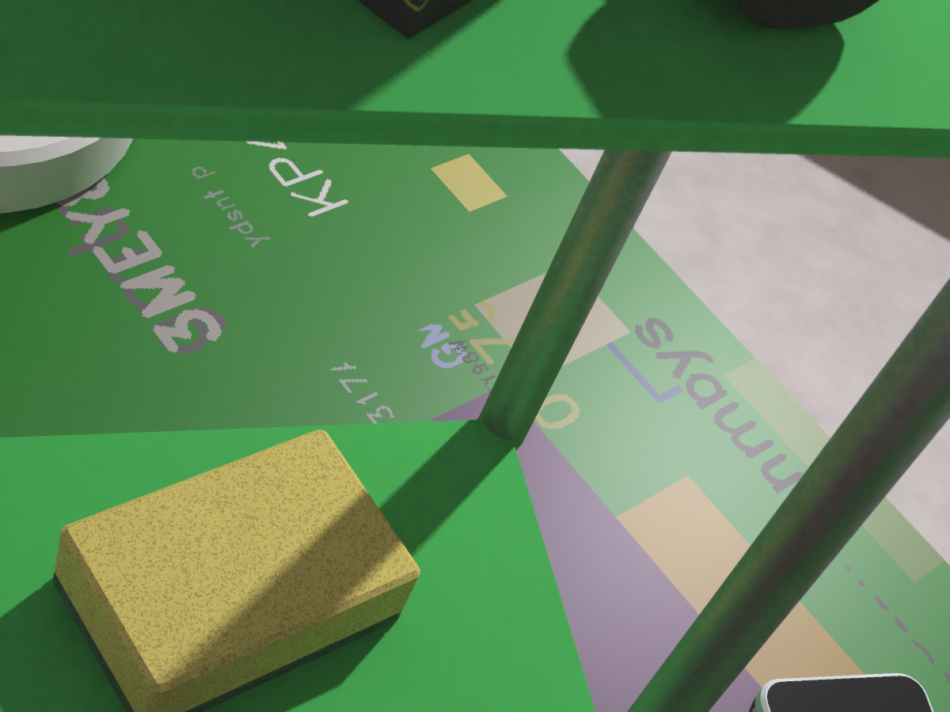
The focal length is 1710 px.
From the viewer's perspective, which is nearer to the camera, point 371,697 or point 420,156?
point 371,697

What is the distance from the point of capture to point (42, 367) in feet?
2.131

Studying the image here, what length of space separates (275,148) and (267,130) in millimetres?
462

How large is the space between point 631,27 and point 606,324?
411 mm

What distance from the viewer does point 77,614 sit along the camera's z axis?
22.62 inches

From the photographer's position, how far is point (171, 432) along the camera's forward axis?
63.7 cm

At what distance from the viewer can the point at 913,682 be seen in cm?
66.1

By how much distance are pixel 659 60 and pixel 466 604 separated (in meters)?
0.330

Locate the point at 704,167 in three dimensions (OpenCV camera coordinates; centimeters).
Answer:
(28.1, -23.1, 209.4)

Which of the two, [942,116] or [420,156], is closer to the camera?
[942,116]

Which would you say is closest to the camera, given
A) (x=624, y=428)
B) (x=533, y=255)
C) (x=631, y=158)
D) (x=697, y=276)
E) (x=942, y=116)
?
(x=942, y=116)

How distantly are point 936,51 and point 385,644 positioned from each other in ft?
1.058

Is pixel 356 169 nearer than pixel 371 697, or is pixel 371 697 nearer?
pixel 371 697

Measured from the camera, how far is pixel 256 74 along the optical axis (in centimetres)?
30.0

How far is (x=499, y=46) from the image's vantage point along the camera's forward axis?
1.062ft

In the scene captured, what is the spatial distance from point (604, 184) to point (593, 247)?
27 millimetres

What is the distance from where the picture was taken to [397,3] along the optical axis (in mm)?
313

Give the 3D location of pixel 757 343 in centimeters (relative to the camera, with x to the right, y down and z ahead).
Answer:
(31.8, -1.4, 192.9)

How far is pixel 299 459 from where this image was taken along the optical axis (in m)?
0.604

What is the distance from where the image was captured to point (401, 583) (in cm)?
58.6

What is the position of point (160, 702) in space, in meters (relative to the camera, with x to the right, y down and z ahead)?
(-0.100, 0.110, 0.542)

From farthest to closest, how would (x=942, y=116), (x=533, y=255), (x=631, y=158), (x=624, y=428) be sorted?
(x=533, y=255) → (x=624, y=428) → (x=631, y=158) → (x=942, y=116)

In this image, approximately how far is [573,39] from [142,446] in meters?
0.344
